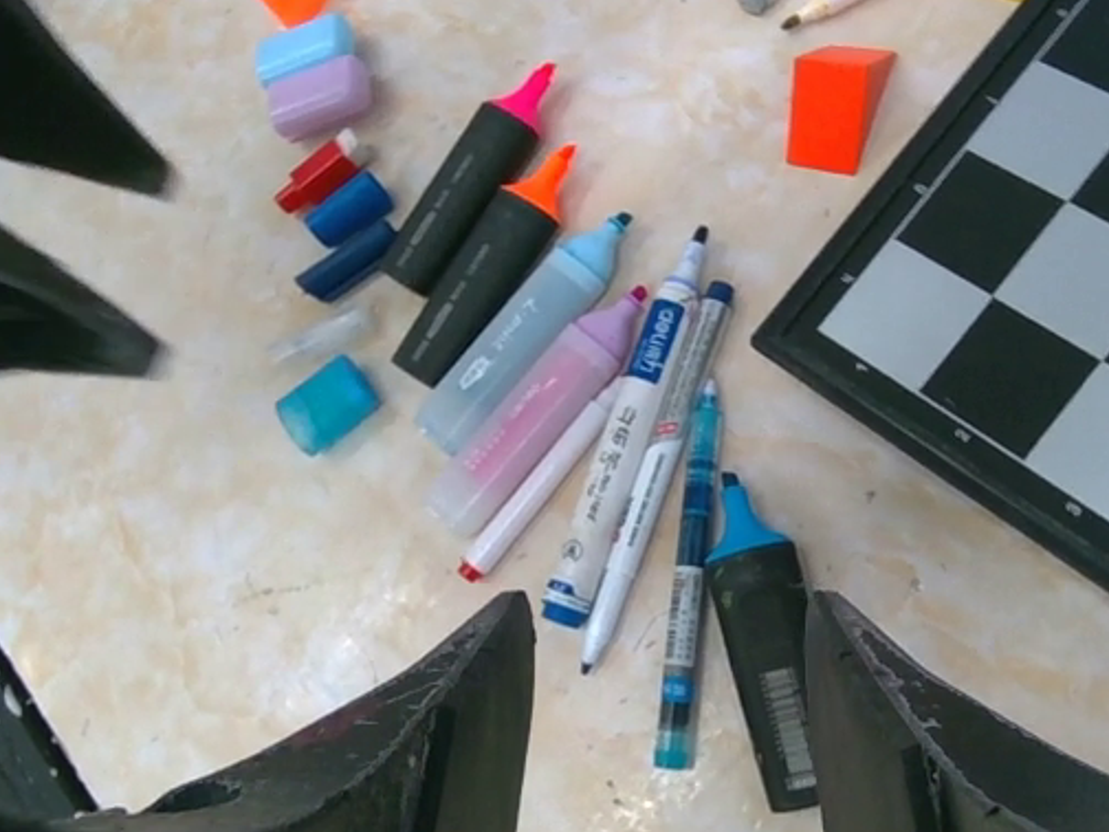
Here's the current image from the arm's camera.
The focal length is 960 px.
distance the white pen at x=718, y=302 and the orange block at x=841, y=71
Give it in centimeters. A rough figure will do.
8 centimeters
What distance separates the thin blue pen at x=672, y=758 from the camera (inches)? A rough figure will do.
11 inches
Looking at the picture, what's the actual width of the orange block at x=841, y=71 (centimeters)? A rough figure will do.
3 centimeters
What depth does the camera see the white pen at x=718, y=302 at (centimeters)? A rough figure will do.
31 centimeters
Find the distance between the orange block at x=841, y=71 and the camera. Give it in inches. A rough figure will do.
12 inches
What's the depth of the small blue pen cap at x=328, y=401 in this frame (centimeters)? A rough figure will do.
34 centimeters
